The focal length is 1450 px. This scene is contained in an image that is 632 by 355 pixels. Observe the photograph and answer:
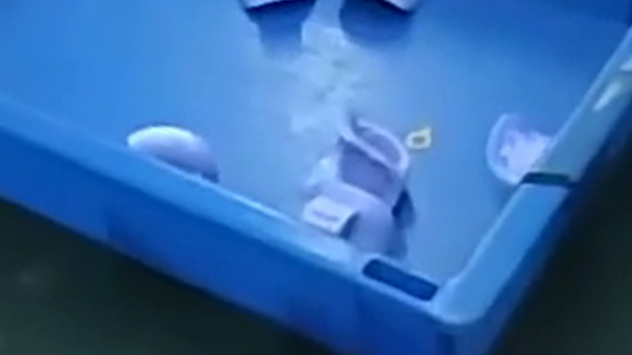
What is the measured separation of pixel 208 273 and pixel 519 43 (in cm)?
16.8

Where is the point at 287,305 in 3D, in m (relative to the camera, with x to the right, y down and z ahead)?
(-0.009, 0.040, 0.459)

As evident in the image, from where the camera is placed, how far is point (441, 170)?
511mm

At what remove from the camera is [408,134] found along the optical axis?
0.517 meters

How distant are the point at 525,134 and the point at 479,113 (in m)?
0.037

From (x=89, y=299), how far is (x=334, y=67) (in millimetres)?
130

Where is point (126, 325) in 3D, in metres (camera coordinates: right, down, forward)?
(-0.062, 0.049, 0.481)

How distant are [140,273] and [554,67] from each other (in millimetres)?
175

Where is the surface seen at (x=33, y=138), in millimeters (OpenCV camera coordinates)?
(-89, -12, 455)

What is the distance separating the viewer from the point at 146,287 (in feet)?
1.599

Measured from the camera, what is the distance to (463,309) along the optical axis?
0.394 m

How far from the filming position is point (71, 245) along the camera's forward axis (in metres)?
0.502

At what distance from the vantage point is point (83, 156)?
44.8 cm

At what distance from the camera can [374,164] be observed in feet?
1.567

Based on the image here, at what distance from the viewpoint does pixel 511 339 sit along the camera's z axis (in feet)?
1.526

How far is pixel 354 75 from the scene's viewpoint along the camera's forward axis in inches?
21.33

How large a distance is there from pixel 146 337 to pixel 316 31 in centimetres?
15.2

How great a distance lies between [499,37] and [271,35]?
0.089m
